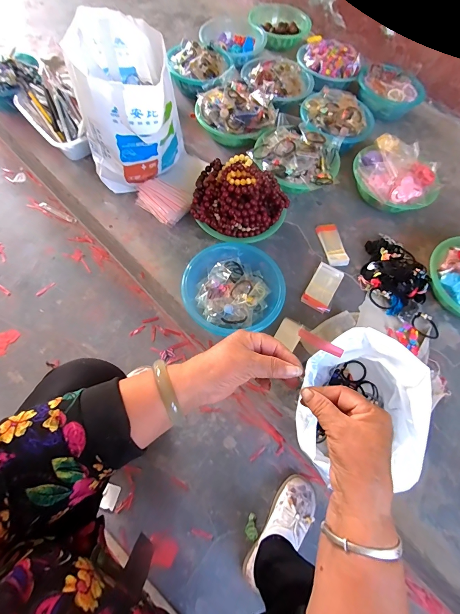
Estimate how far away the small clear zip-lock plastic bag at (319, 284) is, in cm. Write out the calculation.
Endpoints: (332, 267), (312, 308)
Real size ≈ 11.5 cm
Size in the image = √((332 - 312)² + (308 - 267)²) = 46 px
Focal length ≈ 300 px
Distance = focal length × real size / size in the image = 300 × 11.5 / 46 = 75.0 cm
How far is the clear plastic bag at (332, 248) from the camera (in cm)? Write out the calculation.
Endpoints: (324, 224), (341, 266)
Real size ≈ 12.2 cm
Size in the image = √((341 - 324)² + (266 - 224)²) = 45 px
Distance = focal length × real size / size in the image = 300 × 12.2 / 45 = 81.3 cm
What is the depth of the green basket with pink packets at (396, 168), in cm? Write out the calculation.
Endpoints: (352, 173), (436, 173)
Real size ≈ 23.8 cm
Size in the image = 436 - 352 = 84 px
Distance = focal length × real size / size in the image = 300 × 23.8 / 84 = 85.0 cm
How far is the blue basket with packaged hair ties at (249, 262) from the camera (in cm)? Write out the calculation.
Endpoints: (180, 289), (286, 289)
Real size ≈ 24.6 cm
Size in the image = 286 - 180 = 106 px
Distance = focal length × real size / size in the image = 300 × 24.6 / 106 = 69.6 cm
